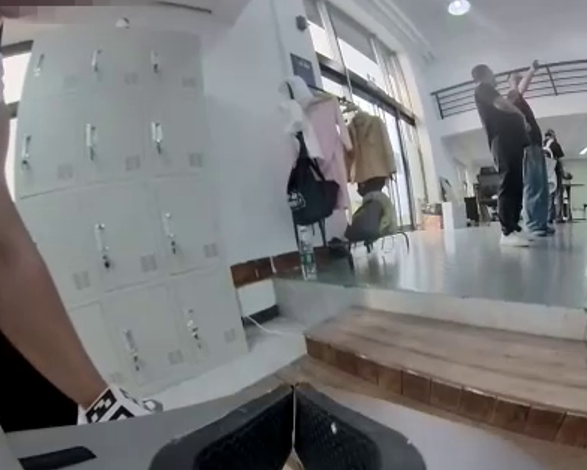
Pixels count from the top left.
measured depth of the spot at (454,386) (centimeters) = 38
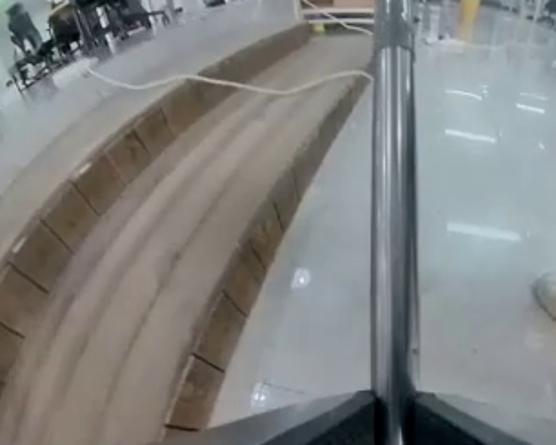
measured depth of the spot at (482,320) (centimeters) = 28
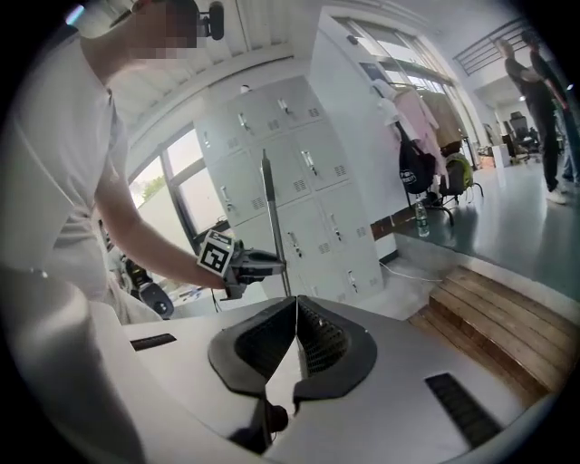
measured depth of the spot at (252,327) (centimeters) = 6
